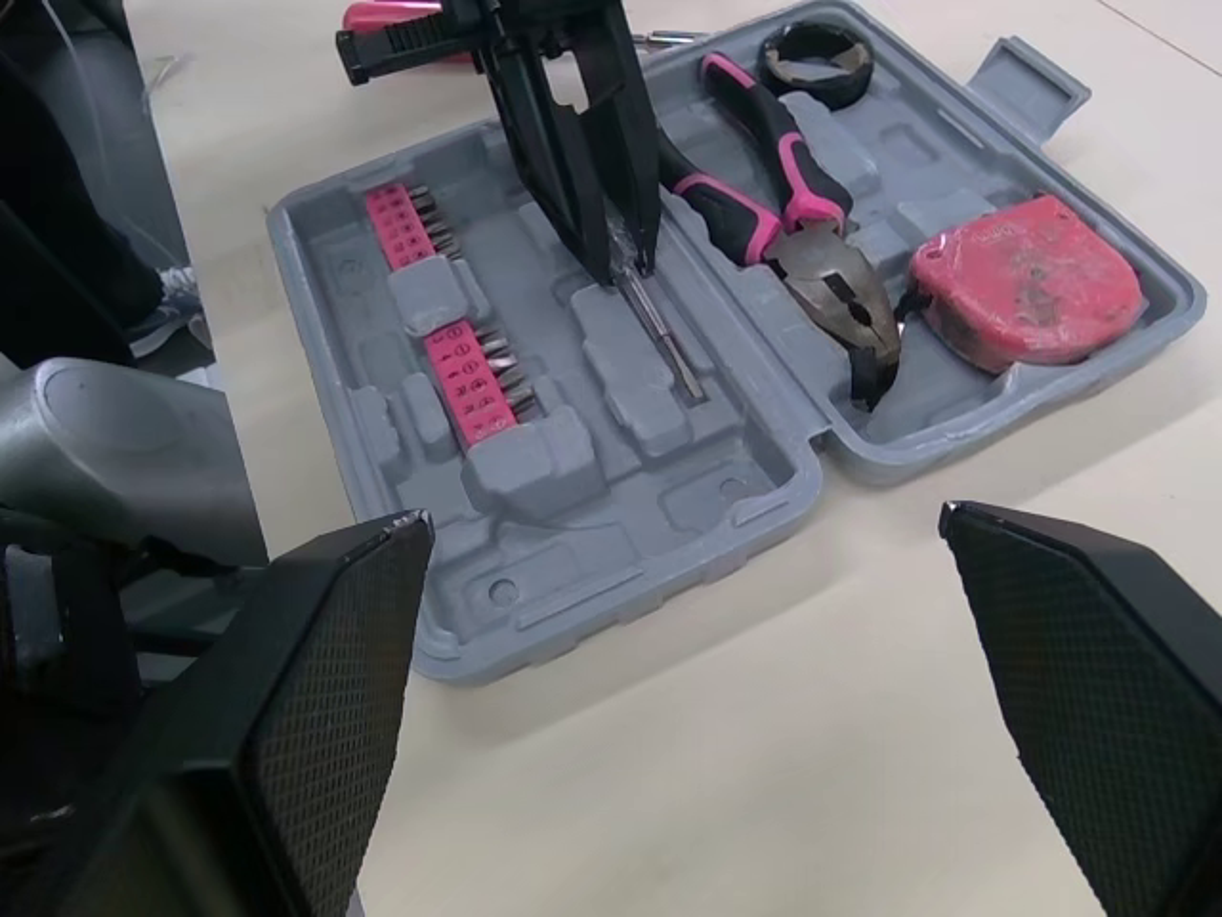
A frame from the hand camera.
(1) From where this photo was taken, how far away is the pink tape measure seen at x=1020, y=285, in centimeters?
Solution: About 22.4 centimeters.
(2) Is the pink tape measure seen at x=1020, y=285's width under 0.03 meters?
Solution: No.
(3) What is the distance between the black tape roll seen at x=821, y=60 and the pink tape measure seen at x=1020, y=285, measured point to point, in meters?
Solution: About 0.145 meters apart.
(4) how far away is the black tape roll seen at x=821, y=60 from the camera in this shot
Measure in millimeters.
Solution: 309 millimeters.
